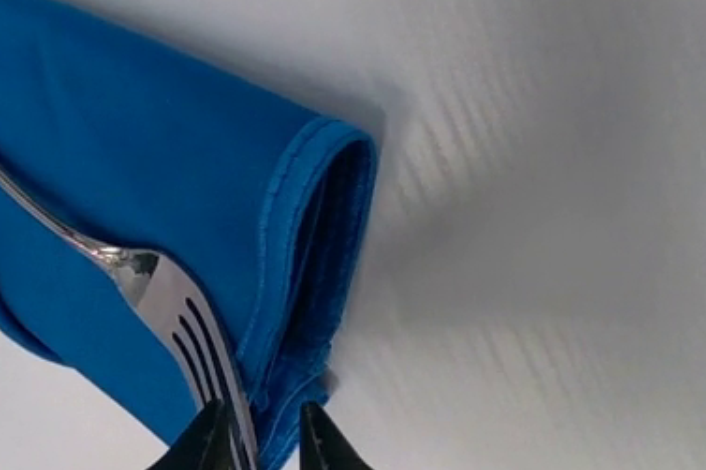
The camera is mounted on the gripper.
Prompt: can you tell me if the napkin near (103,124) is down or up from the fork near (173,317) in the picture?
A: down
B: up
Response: B

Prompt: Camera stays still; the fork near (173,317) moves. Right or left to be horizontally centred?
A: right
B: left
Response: A

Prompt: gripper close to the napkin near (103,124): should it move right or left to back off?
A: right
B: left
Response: A

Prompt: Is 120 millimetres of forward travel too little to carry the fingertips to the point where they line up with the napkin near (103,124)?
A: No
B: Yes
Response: A

